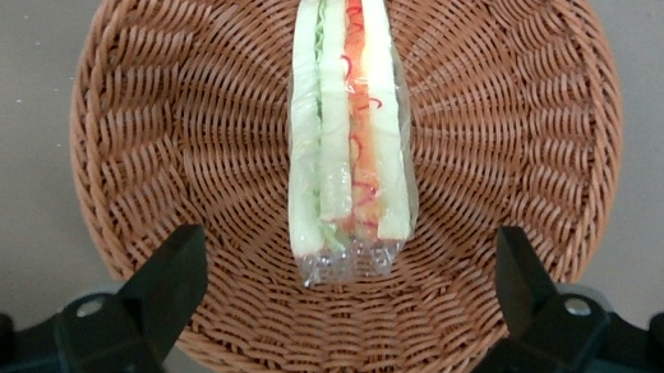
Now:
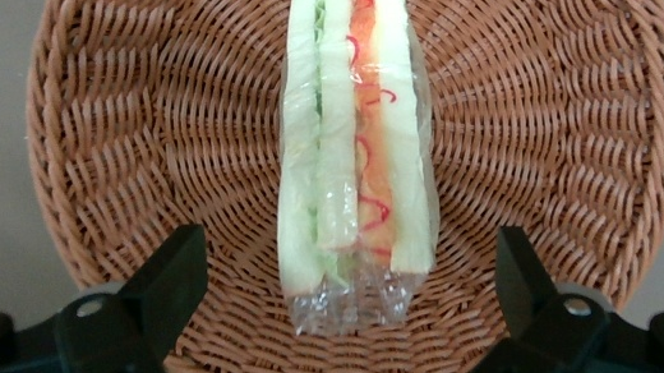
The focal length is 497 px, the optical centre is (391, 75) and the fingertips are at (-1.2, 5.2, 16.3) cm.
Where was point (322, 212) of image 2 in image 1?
[324, 191]
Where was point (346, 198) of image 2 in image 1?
[343, 180]
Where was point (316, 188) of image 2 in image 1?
[318, 174]
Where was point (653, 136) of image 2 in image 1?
[595, 137]
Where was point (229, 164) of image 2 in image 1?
[238, 166]
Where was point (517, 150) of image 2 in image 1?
[486, 152]
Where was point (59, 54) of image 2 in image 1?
[100, 71]
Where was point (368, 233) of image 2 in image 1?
[360, 208]
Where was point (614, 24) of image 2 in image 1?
[562, 45]
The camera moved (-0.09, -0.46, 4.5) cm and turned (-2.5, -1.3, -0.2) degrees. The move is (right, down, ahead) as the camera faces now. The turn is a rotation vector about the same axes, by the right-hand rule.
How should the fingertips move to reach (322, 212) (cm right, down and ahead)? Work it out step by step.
Match in image 1: (324, 191)
Lens distortion: small
Corrected for the turn = (324, 191) rotated by (2.5, 1.3, 0.2) degrees = (336, 168)
Disparity in y = 168 - 212 = -44 px
Pixels from centre = 168 - 75 = 93 px
Depth = (focal length · move down - pixels from centre · move ahead) / disparity = (497 · (-0.46) - 93 · 4.5) / (-44) = (-228.62 - 418.5) / (-44) = -647.12 / (-44) = 14.7 cm
Right of the camera = (x - centre x) · depth / focal length = (322 - 391) · 14.7 / 497 = -2.0 cm
Down from the camera = (y - centre y) · depth / focal length = (212 - 75) · 14.7 / 497 = 4.1 cm
Offset = (right, down, depth) - fingertips = (-2.0, 4.1, 14.7) - (-1.2, 5.2, 16.3) = (-0.8, -1.1, -1.6) cm
Between the fingers? maybe
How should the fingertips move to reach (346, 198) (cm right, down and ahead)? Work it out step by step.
Match in image 1: (343, 180)
Lens distortion: small
Corrected for the turn = (343, 180) rotated by (2.5, 1.3, 0.2) degrees = (354, 157)
Disparity in y = 157 - 198 = -41 px
Pixels from centre = 157 - 75 = 82 px
Depth = (focal length · move down - pixels from centre · move ahead) / disparity = (497 · (-0.46) - 82 · 4.5) / (-41) = (-228.62 - 369) / (-41) = -597.62 / (-41) = 14.6 cm
Right of the camera = (x - centre x) · depth / focal length = (346 - 391) · 14.6 / 497 = -1.3 cm
Down from the camera = (y - centre y) · depth / focal length = (198 - 75) · 14.6 / 497 = 3.6 cm
Offset = (right, down, depth) - fingertips = (-1.3, 3.6, 14.6) - (-1.2, 5.2, 16.3) = (-0.1, -1.6, -1.7) cm
Between the fingers? no
